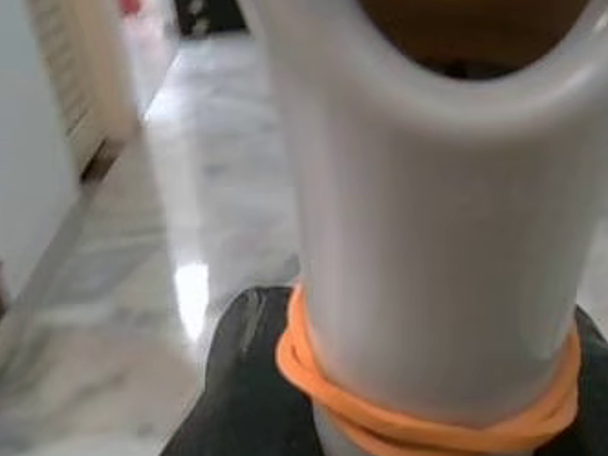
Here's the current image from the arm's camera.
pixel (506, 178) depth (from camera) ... 5.7 centimetres
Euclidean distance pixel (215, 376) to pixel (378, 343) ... 2.3 centimetres
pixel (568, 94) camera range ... 5.5 centimetres
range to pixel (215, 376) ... 7.2 centimetres
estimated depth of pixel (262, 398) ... 6.7 centimetres
